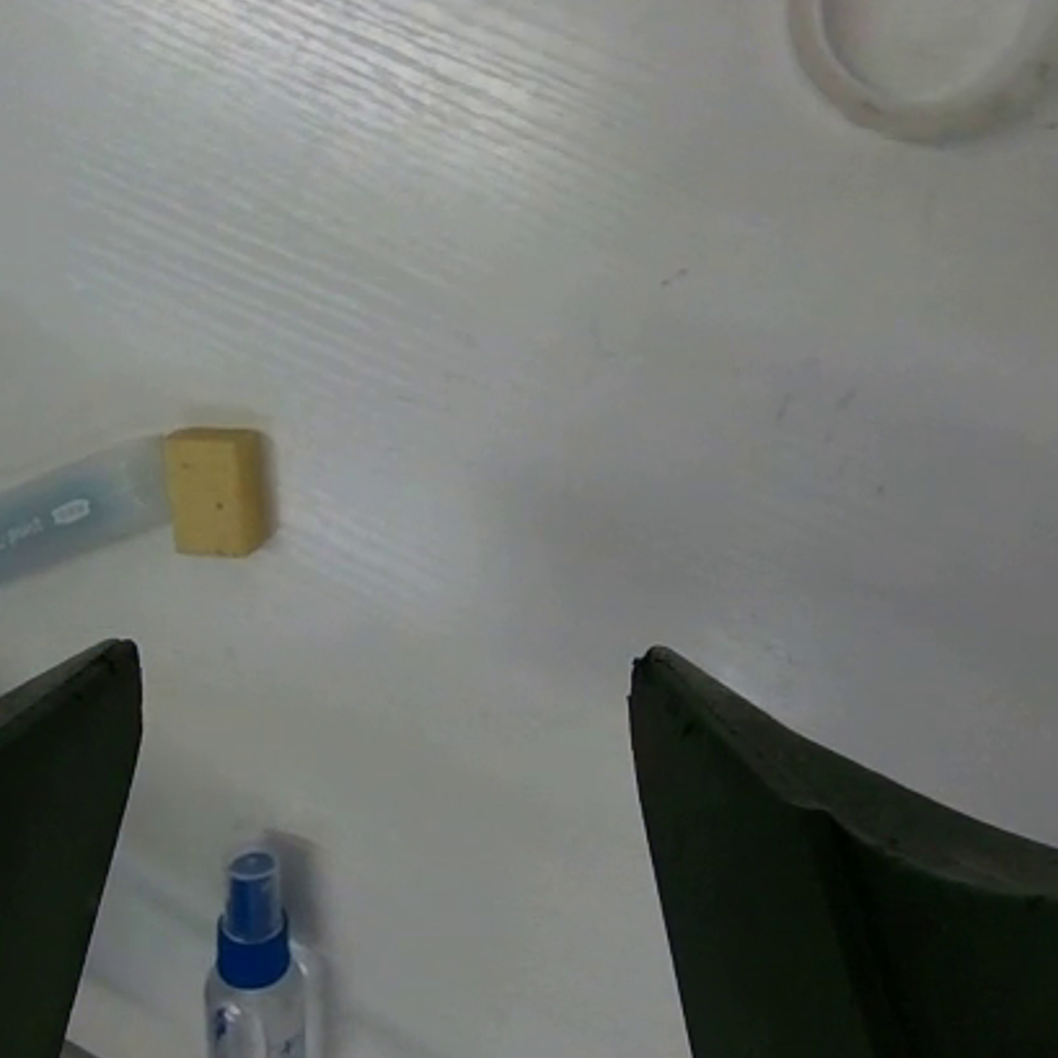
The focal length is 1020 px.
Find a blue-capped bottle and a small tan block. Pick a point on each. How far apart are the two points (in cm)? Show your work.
Blue-capped bottle: at (257, 984), depth ≈ 30.7 cm
Small tan block: at (218, 466), depth ≈ 26.2 cm
Gap in the image plane ≈ 15.4 cm
Depth gap = 30.7 - 26.2 = 4.5 cm
Straight-line distance = √(gap in the image plane² + depth gap²) = √(15.4² + 4.5²) = 16.0 cm
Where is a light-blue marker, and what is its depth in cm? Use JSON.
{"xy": [102, 497], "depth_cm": 27.7}
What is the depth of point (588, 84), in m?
0.217
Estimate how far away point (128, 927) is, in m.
0.351
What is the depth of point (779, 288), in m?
0.221
